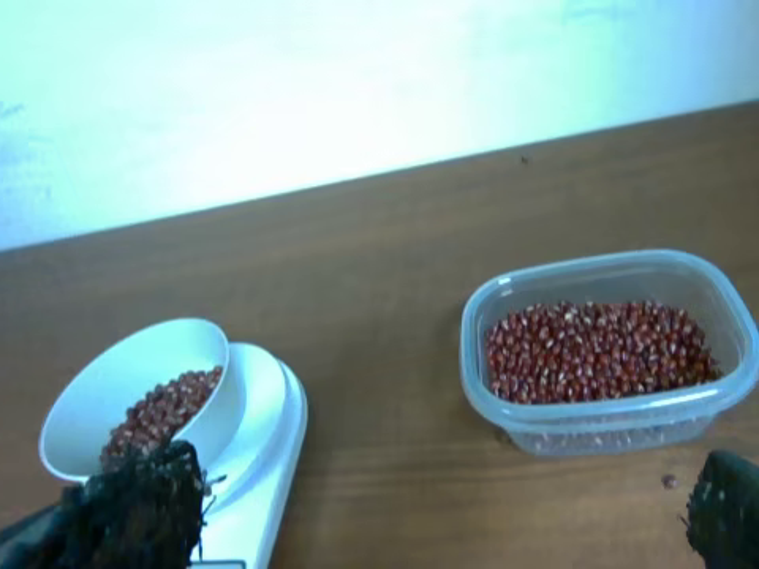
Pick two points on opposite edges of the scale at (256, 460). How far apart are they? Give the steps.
Real size ~ 4.8 cm
Edges: (220, 455), (294, 468)
Size in pixels = sqrt((294 - 220)**2 + (468 - 455)**2) = 75 px
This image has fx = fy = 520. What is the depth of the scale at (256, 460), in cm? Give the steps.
Depth = focal length * real size / size in pixels = 520 * 4.8 / 75 = 33.3 cm
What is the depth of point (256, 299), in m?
0.508
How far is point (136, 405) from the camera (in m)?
0.366
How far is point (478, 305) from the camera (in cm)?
32.9
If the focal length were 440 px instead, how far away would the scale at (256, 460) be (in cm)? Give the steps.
Depth = focal length * real size / size in pixels = 440 * 4.8 / 75 = 28.2 cm
